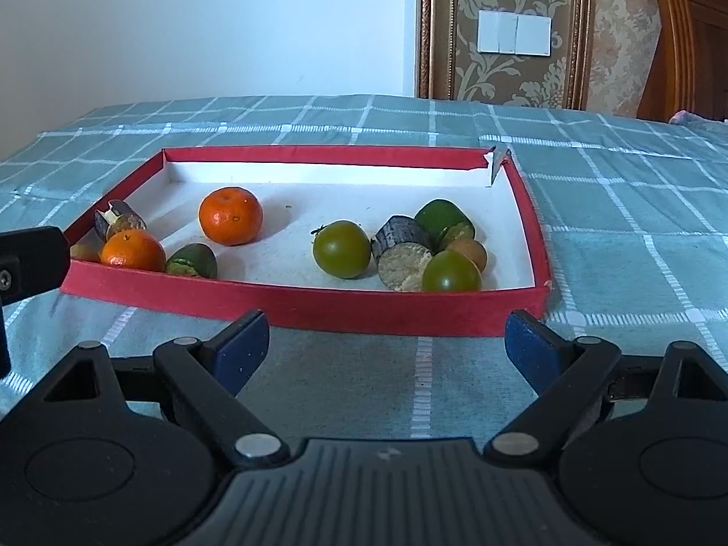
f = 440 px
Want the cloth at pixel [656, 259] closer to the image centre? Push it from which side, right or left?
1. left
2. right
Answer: 2
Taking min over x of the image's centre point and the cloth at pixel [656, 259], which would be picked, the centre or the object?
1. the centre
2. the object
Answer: 1
